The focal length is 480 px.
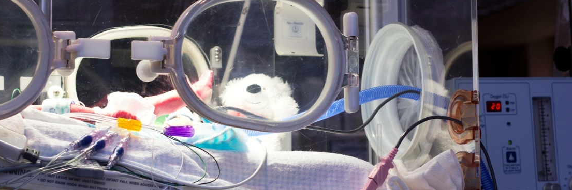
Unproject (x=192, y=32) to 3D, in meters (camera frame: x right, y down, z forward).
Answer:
(-0.14, -0.10, 0.75)

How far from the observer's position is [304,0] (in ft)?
2.53

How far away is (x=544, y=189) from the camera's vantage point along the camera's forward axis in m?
1.32

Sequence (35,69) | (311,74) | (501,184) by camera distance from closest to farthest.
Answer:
(35,69), (311,74), (501,184)

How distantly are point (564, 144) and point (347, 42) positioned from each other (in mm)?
917

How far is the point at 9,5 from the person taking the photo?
726 mm

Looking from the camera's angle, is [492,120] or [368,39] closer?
[368,39]

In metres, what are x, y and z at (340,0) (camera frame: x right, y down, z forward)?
(0.10, -0.17, 0.85)

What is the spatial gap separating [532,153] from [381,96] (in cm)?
69

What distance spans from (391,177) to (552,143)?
2.75ft

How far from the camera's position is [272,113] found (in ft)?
2.63

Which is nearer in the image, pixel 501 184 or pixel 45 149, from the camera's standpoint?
pixel 45 149

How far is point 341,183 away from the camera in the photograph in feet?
2.55

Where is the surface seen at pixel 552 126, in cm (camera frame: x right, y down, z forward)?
(75, 9, 136)

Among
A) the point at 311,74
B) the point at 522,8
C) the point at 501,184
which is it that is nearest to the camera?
the point at 311,74

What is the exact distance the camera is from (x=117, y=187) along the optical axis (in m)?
0.72

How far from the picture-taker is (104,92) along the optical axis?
32.8 inches

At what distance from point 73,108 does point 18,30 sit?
16cm

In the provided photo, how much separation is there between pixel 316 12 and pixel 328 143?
0.24 m

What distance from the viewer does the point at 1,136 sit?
0.70m

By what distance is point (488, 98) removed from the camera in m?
1.31

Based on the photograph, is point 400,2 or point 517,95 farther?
point 517,95

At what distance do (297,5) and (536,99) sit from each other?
36.2 inches
